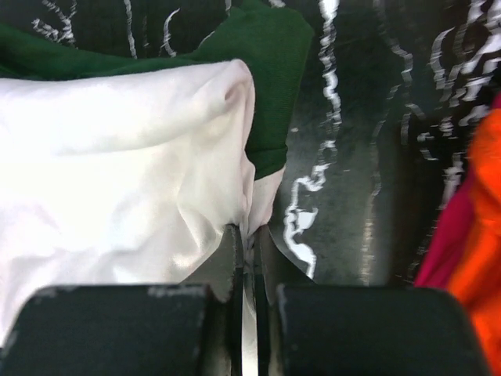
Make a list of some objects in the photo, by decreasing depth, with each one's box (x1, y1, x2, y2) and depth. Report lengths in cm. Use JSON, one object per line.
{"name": "magenta cloth", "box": [414, 170, 475, 289], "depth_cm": 23.3}
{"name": "orange cloth", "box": [448, 109, 501, 376], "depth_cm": 20.3}

